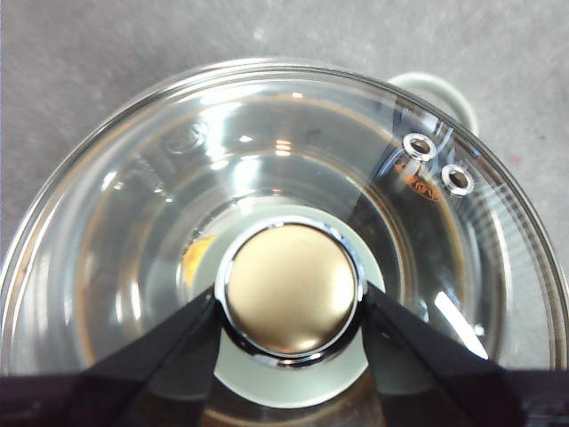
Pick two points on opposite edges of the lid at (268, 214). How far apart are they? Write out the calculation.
Physical size ≈ 19.2 cm
Edge pixels: (25, 217), (534, 212)
Size in pixels = √((534 − 25)² + (217 − 212)²) = 509 px
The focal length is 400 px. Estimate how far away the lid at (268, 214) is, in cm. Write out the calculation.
Distance = focal length × physical size ÷ size in pixels = 400 × 19.2 ÷ 509 = 15.1 cm
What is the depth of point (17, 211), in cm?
33.3
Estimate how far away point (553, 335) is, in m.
0.160
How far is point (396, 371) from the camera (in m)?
0.096
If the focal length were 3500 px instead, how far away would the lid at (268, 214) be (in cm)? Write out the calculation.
Distance = focal length × physical size ÷ size in pixels = 3500 × 19.2 ÷ 509 = 132.0 cm
